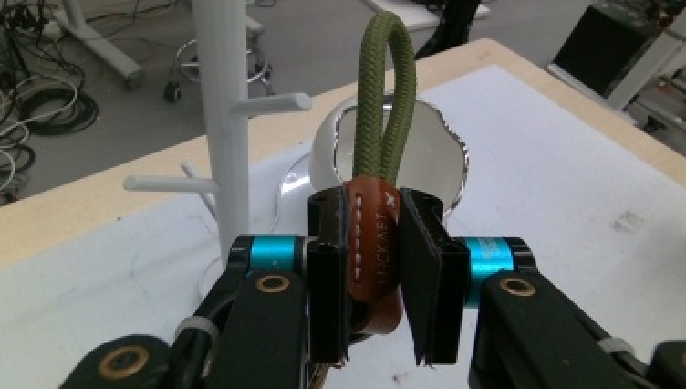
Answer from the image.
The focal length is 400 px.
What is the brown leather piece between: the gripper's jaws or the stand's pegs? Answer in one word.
Jaws
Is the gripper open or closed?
It is closed around the brown leather part of an item.
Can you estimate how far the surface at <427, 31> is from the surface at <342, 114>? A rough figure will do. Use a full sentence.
Between the surface at <342, 114> and the surface at <427, 31>, the distance is 2.04 m.
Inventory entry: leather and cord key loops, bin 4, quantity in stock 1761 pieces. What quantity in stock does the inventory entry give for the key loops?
1761 pieces
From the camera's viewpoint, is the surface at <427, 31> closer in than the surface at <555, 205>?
No.
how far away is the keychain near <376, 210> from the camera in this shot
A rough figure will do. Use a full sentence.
The keychain near <376, 210> is at a depth of 0.11 m.
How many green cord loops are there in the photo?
There is one green cord loop.
